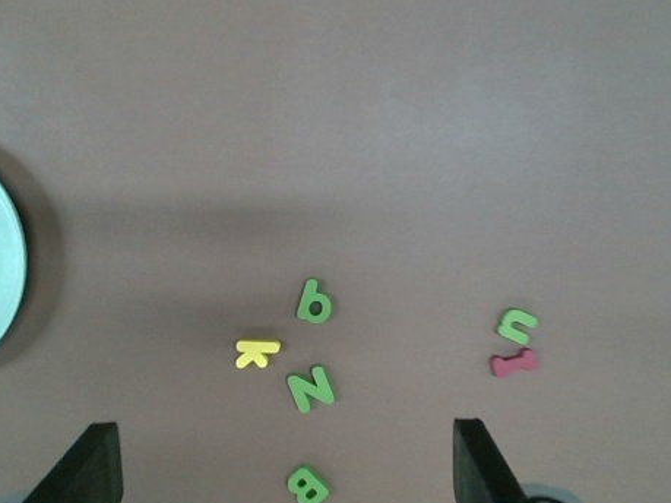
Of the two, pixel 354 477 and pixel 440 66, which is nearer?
pixel 440 66

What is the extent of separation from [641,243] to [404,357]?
19.8 centimetres

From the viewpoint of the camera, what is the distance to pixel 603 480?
1.496 ft

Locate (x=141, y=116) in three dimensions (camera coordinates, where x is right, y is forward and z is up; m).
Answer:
(-0.149, 0.425, 0.104)

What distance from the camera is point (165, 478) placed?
46.7cm

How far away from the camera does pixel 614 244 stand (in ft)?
1.407

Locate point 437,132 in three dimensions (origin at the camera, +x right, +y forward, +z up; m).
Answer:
(0.076, 0.420, 0.089)

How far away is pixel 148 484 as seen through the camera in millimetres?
468

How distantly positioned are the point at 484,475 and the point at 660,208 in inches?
14.87

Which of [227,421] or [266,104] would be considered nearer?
[266,104]

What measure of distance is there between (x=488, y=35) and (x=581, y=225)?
0.158 m

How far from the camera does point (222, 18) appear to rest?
413mm

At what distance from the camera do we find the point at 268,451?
0.461 metres

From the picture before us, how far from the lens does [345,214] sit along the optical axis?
1.415 ft

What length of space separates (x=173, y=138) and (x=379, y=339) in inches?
8.75

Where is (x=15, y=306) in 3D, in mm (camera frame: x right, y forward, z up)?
(-243, 424, -42)

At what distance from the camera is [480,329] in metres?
0.441

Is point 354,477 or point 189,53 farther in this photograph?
point 354,477

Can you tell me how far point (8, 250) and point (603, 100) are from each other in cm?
46.6

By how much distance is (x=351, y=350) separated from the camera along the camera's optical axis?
1.465 feet

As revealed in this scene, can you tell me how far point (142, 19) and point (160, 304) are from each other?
0.219 m
